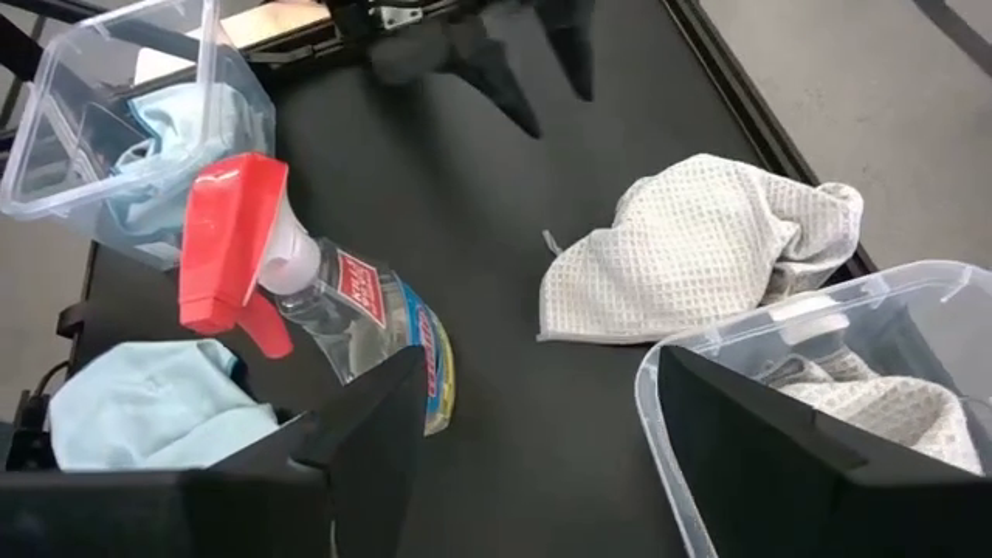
In the camera image, which side of the gripper is the red lid on: left or right? -> left
In this image, which way should the gripper move vertically to get farther from the red lid? Answer up or down. -> down
What's the sideways direction that gets the gripper in line with the white-grey towel at [729, 237]? -> right
i need to know: does the white-grey towel at [729, 237] go farther from the camera or closer to the camera when it's moved to the red lid? -> closer
